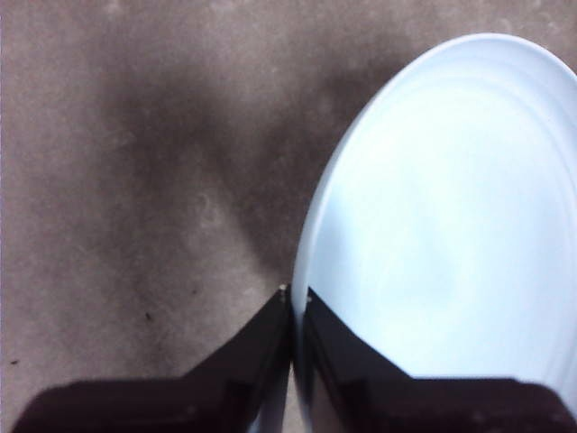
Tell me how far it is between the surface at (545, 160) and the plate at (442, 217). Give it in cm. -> 7.0 centimetres.
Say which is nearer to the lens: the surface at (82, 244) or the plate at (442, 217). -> The plate at (442, 217).
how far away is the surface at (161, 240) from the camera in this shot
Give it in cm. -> 25.3 centimetres.
